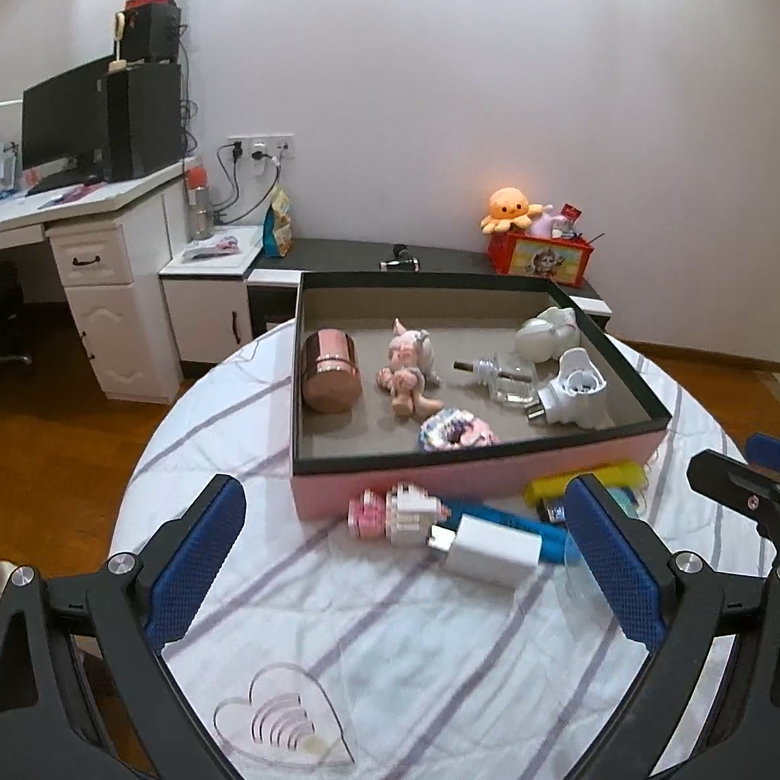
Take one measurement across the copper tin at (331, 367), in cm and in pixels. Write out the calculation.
True size ≈ 6.7 cm
Endpoints: (331, 328), (331, 414)
Size in the image = 414 - 328 = 86 px
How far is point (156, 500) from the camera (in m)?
0.225
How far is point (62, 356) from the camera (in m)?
1.313
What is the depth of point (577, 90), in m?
1.080
